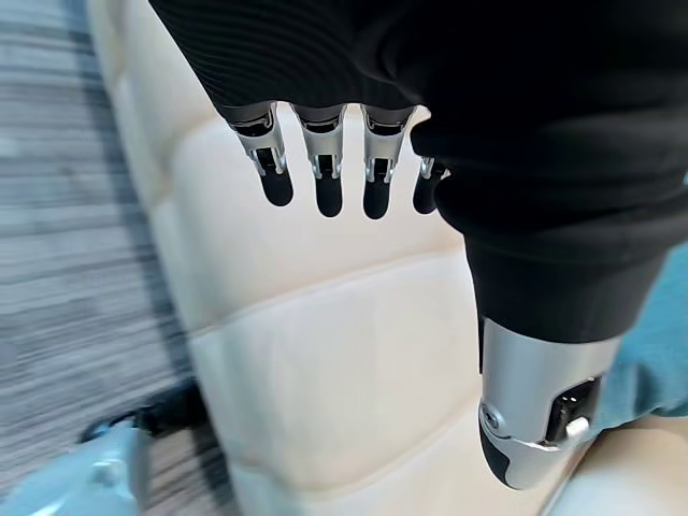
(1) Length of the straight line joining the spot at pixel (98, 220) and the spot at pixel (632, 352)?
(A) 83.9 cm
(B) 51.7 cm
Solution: A
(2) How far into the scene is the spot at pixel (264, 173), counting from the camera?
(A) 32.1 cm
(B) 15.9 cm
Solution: B
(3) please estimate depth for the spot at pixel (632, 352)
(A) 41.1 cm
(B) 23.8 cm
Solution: A
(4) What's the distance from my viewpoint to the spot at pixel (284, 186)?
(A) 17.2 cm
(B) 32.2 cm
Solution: A
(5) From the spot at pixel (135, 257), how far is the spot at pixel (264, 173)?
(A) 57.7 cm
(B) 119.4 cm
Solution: A
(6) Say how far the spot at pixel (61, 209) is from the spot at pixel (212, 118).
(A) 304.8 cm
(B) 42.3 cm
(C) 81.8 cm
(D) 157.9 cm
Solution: B
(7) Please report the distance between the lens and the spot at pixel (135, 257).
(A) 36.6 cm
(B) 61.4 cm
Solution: B
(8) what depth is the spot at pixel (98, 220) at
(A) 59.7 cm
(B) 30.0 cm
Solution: A
